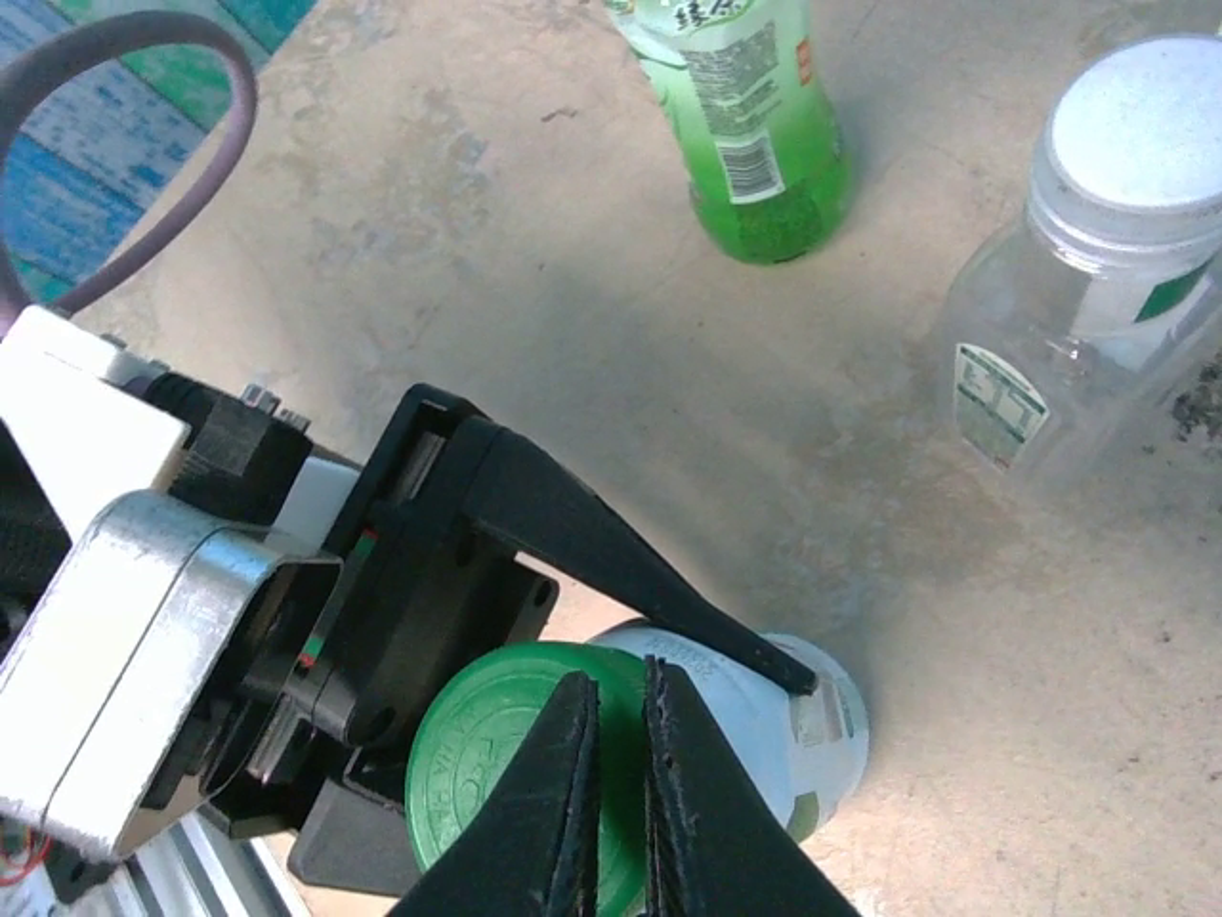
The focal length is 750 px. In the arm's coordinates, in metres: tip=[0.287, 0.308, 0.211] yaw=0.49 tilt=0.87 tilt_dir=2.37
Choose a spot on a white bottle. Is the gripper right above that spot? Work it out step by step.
White bottle: pixel (820, 734)
Where the gripper would land: (633, 709)
Gap right in the image ≈ 0.015 m
Gap up in the image ≈ -0.004 m
Image right, in the arm's axes = (cos(yaw), sin(yaw)) = (cos(0.49), sin(0.49)) = (0.882, 0.471)
Image up, in the arm's axes = (-sin(yaw), cos(yaw)) = (-0.471, 0.882)
Move = gap right * image right + gap up * image up = 0.015 * (0.882, 0.471) + (-0.004) * (-0.471, 0.882) = (0.015, 0.004) m
Goal = tip + move = (0.287, 0.308) + (0.015, 0.004) = (0.302, 0.312) m
Length of the move = sqrt(0.015^2 + 0.004^2) = 0.016 m
Lined up (within 0.02 m)? 0.016 < 0.02, so yes
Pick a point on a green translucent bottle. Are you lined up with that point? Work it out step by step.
Green translucent bottle: pixel (755, 144)
Where the gripper would land: (633, 709)
Gap right in the image ≈ 0.005 m
Gap up in the image ≈ 0.191 m
Image right, in the arm's axes = (cos(yaw), sin(yaw)) = (cos(0.49), sin(0.49)) = (0.882, 0.471)
Image up, in the arm's axes = (-sin(yaw), cos(yaw)) = (-0.471, 0.882)
Move = gap right * image right + gap up * image up = 0.005 * (0.882, 0.471) + 0.191 * (-0.471, 0.882) = (-0.086, 0.171) m
Goal = tip + move = (0.287, 0.308) + (-0.086, 0.171) = (0.201, 0.479) m
Length of the move = sqrt((-0.086)^2 + 0.171^2) = 0.191 m
Lined up (within 0.02 m)? 0.191 >= 0.02, so no
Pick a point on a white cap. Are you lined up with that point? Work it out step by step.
White cap: pixel (1146, 125)
Where the gripper would land: (633, 709)
Gap right in the image ≈ 0.089 m
Gap up in the image ≈ 0.102 m
Image right, in the arm's axes = (cos(yaw), sin(yaw)) = (cos(0.49), sin(0.49)) = (0.882, 0.471)
Image up, in the arm's axes = (-sin(yaw), cos(yaw)) = (-0.471, 0.882)
Move = gap right * image right + gap up * image up = 0.089 * (0.882, 0.471) + 0.102 * (-0.471, 0.882) = (0.030, 0.132) m
Goal = tip + move = (0.287, 0.308) + (0.030, 0.132) = (0.317, 0.440) m
Length of the move = sqrt(0.030^2 + 0.132^2) = 0.135 m
Lined up (within 0.02 m)? 0.135 >= 0.02, so no
